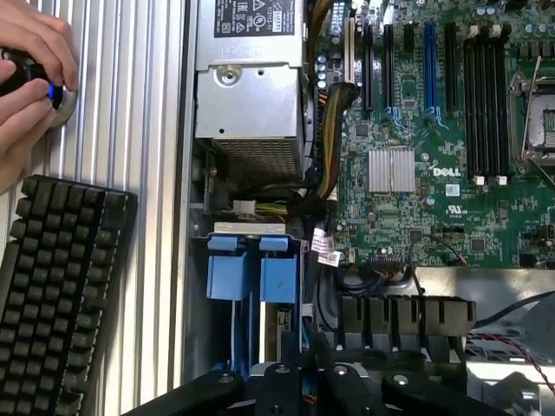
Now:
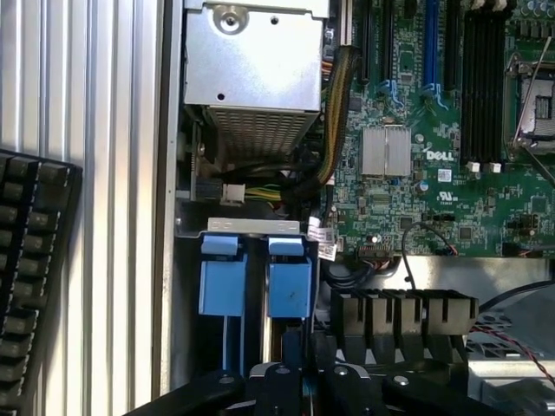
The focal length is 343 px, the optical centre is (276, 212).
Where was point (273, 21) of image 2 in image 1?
[260, 73]
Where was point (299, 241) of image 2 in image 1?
[285, 240]
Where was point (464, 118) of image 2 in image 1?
[469, 136]
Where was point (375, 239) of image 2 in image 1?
[384, 250]
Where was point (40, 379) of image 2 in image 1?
[102, 367]
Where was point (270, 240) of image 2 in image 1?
[262, 239]
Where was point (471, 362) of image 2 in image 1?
[470, 363]
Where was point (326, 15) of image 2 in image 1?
[300, 64]
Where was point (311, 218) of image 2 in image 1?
[316, 229]
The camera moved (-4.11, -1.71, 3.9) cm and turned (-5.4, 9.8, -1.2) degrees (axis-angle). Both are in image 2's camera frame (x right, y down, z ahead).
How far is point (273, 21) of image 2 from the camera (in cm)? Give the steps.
Match in image 1: (260, 73)
Lens distortion: small
Without the rotation = (260, 73) rotated by (5.4, -9.8, 1.2) degrees = (202, 29)
Parallax in x = 202 - 273 = -71 px
Pixels from centre = 202 - 276 = -74 px
Depth = (focal length × move right - pixels from centre × move ahead) / parallax = (343 × (-4.11) - (-74) × 3.9) / (-71) = (-1409.73 - (-288.6)) / (-71) = -1121.13 / (-71) = 15.8 cm
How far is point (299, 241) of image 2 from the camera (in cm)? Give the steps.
Match in image 1: (285, 240)
Lens distortion: small
Without the rotation = (285, 240) rotated by (5.4, -9.8, 1.2) degrees = (226, 207)
Parallax in x = 226 - 299 = -73 px
Pixels from centre = 226 - 276 = -50 px
Depth = (focal length × move right - pixels from centre × move ahead) / parallax = (343 × (-4.11) - (-50) × 3.9) / (-73) = (-1409.73 - (-195)) / (-73) = -1214.73 / (-73) = 16.6 cm
